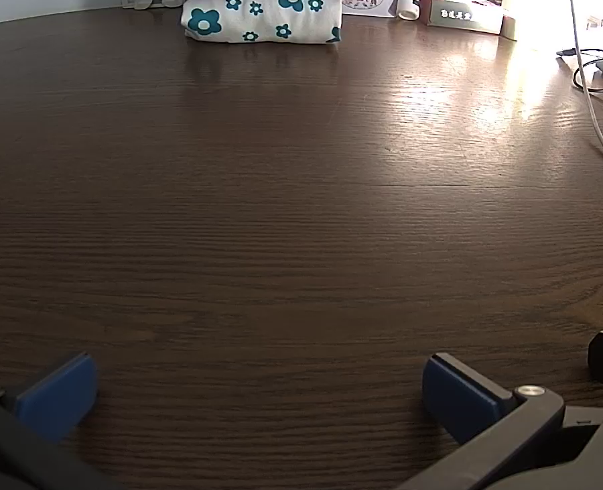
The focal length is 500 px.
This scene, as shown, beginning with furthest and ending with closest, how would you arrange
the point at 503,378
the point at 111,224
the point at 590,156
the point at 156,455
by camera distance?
1. the point at 590,156
2. the point at 111,224
3. the point at 503,378
4. the point at 156,455

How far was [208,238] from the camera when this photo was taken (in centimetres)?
21.8

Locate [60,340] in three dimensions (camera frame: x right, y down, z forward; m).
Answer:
(-0.087, 0.035, 0.166)

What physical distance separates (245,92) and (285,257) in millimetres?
186

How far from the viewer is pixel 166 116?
0.314 m

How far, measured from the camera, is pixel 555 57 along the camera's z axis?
1.734 ft

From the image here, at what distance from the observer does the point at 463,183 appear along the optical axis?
0.269m

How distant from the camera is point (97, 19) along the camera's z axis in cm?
55.1

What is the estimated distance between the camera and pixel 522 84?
422 millimetres

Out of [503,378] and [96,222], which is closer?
[503,378]

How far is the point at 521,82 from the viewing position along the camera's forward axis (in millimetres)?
426

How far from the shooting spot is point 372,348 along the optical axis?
175 millimetres

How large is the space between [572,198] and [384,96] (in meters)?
0.158

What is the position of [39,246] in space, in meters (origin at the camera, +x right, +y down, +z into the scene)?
(-0.119, 0.001, 0.205)

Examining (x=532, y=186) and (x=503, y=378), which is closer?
(x=503, y=378)

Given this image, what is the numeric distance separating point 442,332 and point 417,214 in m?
0.077

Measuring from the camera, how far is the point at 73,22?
540 millimetres

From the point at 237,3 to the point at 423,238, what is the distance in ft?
1.010

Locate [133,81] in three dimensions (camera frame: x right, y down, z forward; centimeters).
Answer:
(-13.1, -12.9, 36.5)

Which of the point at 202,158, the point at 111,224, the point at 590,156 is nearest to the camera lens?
the point at 111,224

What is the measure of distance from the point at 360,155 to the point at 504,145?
106 millimetres

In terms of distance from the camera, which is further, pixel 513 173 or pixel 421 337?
pixel 513 173

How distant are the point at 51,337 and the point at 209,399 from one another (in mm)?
65
